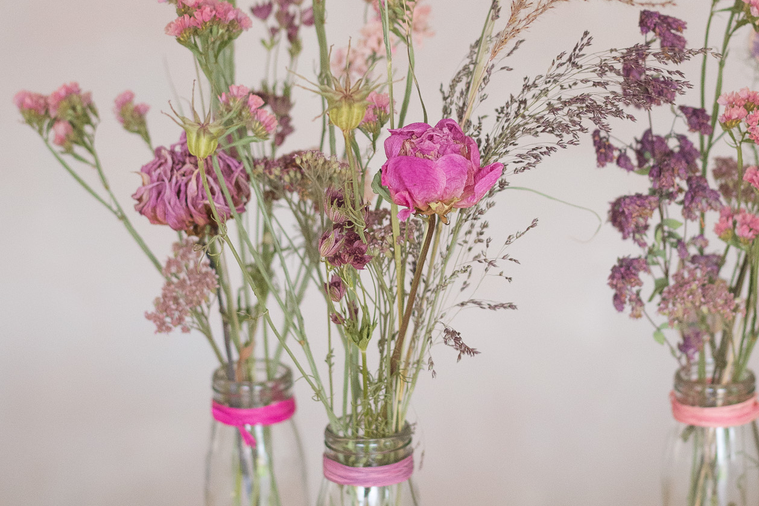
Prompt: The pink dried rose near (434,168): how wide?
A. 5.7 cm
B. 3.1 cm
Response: A. 5.7 cm

